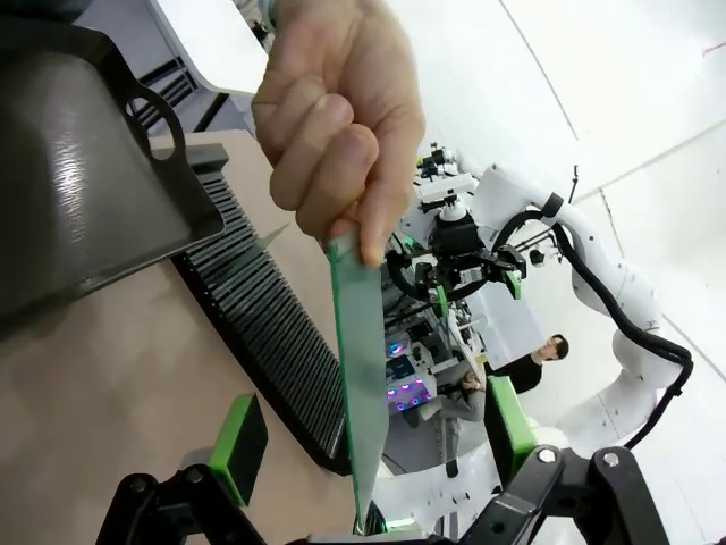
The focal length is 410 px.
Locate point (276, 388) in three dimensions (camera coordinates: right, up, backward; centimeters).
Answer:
(-10.6, -13.5, -48.3)

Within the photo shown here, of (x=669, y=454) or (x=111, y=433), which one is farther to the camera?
(x=669, y=454)

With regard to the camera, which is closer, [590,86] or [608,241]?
[590,86]

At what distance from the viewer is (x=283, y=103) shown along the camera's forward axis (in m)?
0.185

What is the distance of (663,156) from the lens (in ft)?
10.378

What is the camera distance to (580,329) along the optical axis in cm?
369.6

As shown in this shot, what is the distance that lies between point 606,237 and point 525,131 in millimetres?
1374

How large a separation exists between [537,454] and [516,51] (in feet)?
12.463

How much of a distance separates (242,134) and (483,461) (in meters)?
0.827

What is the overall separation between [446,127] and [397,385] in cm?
221.7

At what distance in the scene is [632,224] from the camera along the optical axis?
3.514 meters

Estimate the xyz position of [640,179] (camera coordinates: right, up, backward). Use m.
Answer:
(2.718, 0.967, -3.312)

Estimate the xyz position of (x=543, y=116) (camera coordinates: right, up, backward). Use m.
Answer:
(1.616, 1.450, -3.241)

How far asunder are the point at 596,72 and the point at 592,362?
2676 mm

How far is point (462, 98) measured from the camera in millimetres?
3283

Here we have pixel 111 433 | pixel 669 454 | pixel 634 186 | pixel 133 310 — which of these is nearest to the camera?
pixel 111 433

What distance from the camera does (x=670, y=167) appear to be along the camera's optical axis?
3.190 meters

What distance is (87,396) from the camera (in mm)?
272

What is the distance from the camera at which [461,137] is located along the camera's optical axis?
3.427m

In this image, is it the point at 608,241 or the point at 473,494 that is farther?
the point at 608,241

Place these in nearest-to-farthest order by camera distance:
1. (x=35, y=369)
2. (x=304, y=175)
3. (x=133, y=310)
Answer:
(x=304, y=175) → (x=35, y=369) → (x=133, y=310)

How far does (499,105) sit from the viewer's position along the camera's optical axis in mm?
3264

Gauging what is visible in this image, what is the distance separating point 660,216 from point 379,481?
411.7cm
